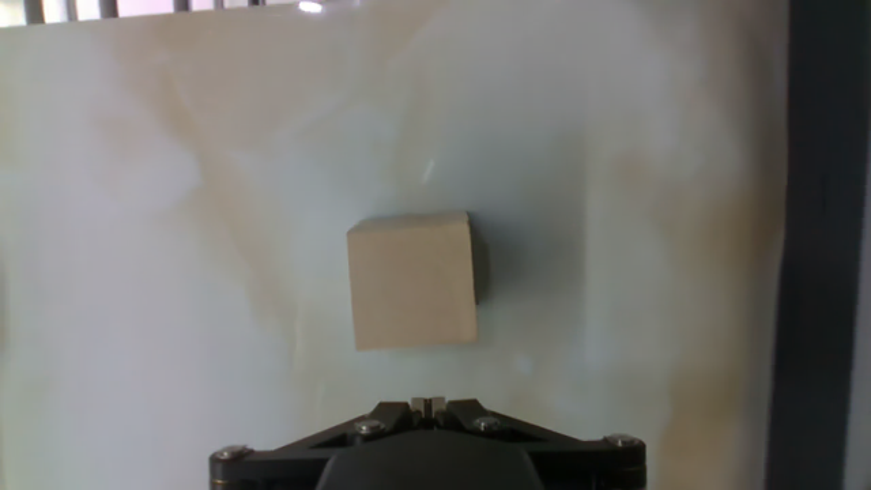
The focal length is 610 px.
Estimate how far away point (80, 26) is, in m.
0.33
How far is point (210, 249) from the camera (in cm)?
34.8
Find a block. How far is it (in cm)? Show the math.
Position in the image: (410, 251)
Edge pixels: (352, 285), (472, 276)
Span in the image = sqrt((472 - 352)**2 + (285 - 276)**2) = 120 px
Real span ~ 5.7 cm
Depth = focal length * real span / span in the image = 610 * 5.7 / 120 = 29.0 cm
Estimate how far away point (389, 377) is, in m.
0.36
